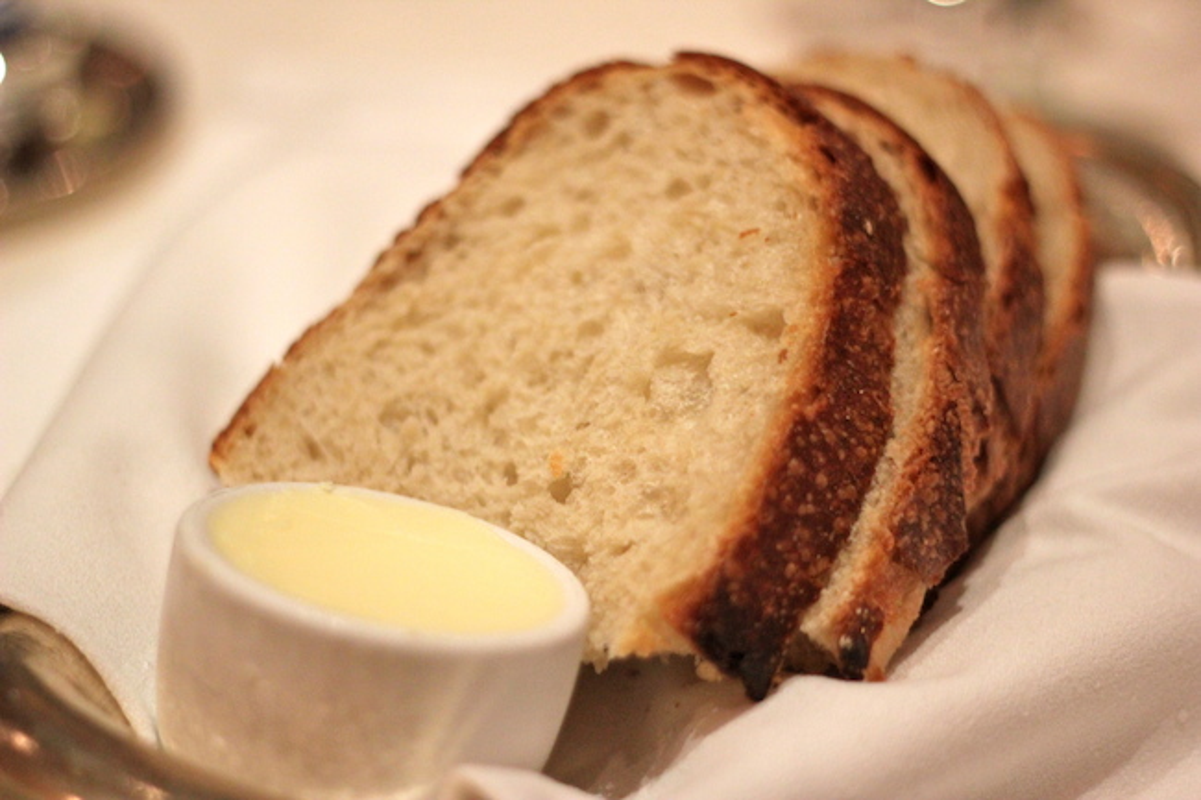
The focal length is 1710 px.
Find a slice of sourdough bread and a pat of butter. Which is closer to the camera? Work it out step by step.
Slice of sourdough bread: at (627, 353), depth ≈ 27.7 cm
Pat of butter: at (387, 560), depth ≈ 24.1 cm
Compare the depths: 24.1 < 27.7
Answer: pat of butter
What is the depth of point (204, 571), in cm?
22.8
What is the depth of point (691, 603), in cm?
23.9
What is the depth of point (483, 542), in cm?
25.2
